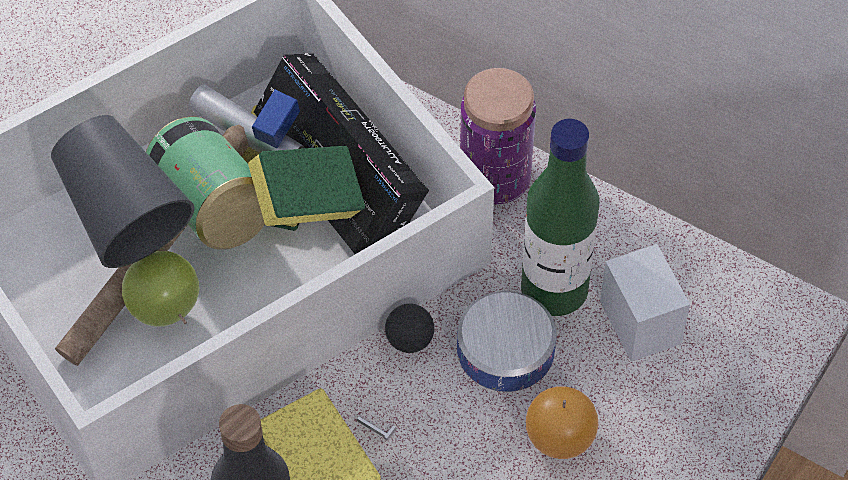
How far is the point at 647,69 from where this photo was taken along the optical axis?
2.11 m

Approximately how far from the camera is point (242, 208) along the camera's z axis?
5.447ft

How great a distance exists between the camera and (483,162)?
1.71 m

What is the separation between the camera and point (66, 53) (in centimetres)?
186.5

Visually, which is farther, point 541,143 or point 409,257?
point 541,143

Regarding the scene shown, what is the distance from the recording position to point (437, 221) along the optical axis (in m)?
1.62

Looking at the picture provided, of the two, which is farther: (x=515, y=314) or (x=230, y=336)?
(x=515, y=314)

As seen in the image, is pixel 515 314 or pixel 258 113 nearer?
pixel 515 314

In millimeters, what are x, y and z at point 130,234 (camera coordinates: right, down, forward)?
(-250, -5, 1647)

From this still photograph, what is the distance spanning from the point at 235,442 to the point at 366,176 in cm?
37.8

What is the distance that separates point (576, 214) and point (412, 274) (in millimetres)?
163

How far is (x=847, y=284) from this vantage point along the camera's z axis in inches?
86.67

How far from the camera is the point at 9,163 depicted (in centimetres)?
170.2

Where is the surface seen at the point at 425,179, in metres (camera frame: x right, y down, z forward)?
(0.001, -0.054, 1.735)

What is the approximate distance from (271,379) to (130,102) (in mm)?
295

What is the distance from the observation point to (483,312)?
1665mm

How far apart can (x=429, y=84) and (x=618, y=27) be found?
359mm
